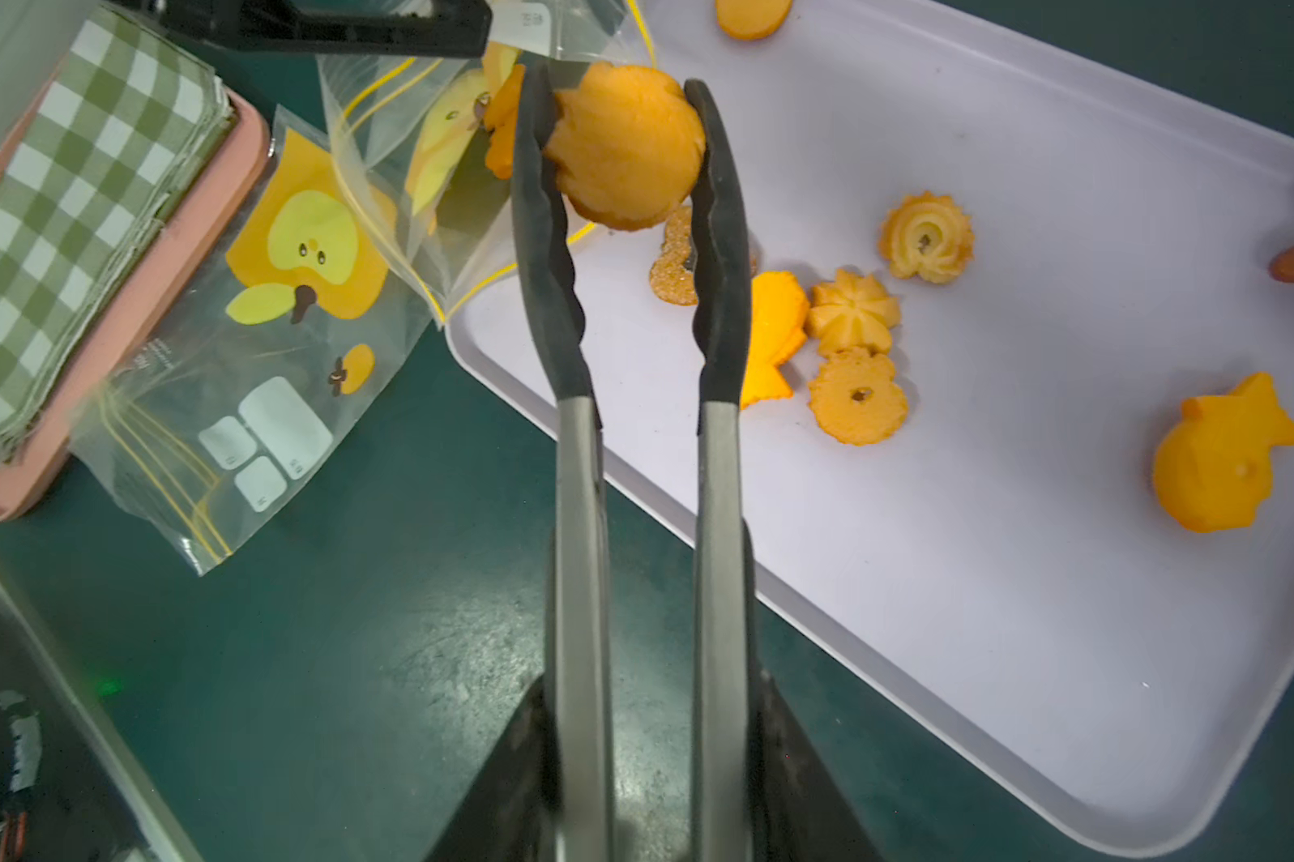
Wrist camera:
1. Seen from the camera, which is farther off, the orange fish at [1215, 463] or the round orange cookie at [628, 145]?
The orange fish, it's more distant.
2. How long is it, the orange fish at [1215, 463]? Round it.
Approximately 7 centimeters.
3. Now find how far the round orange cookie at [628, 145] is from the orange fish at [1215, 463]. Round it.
The distance is about 25 centimeters.
